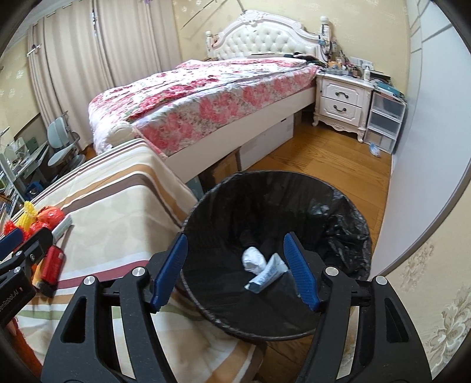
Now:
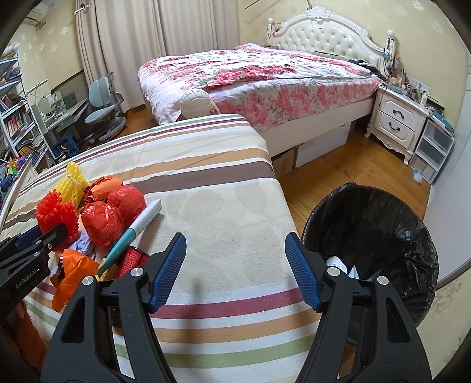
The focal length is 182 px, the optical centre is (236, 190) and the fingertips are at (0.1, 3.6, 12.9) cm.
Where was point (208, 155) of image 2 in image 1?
[106, 178]
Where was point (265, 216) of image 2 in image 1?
[124, 213]
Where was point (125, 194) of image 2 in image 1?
[52, 214]
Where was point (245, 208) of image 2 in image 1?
[114, 210]
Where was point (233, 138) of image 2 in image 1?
[125, 160]
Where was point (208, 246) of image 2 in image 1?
[90, 239]
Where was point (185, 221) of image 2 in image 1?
[83, 226]
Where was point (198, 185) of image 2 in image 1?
[95, 201]
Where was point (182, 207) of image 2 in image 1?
[83, 217]
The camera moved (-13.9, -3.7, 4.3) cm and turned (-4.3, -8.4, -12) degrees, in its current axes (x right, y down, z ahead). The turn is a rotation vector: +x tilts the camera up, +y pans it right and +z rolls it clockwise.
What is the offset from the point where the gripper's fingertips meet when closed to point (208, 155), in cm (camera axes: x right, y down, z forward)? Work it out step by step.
Same point in image 1: (106, 178)
Lens distortion: too large to triangulate
Depth by eye ≈ 24.1 cm
Right of the camera = (x - centre x) · depth / focal length = (208 - 236) · 24.1 / 182 = -3.7 cm
Down from the camera = (y - centre y) · depth / focal length = (155 - 190) · 24.1 / 182 = -4.6 cm
Offset = (right, down, depth) - fingertips = (-3.7, -4.6, 24.1) - (0.1, 3.6, 12.9) = (-3.8, -8.2, 11.2) cm
Would closing now pinch that exact spot? no
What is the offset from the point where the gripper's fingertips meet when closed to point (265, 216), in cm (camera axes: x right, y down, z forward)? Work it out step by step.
Same point in image 1: (124, 213)
Lens distortion: too large to triangulate
Depth by eye ≈ 17.0 cm
Right of the camera = (x - centre x) · depth / focal length = (265 - 236) · 17.0 / 182 = 2.7 cm
Down from the camera = (y - centre y) · depth / focal length = (216 - 190) · 17.0 / 182 = 2.4 cm
Offset = (right, down, depth) - fingertips = (2.7, 2.4, 17.0) - (0.1, 3.6, 12.9) = (2.6, -1.2, 4.1) cm
Would closing now pinch that exact spot? no
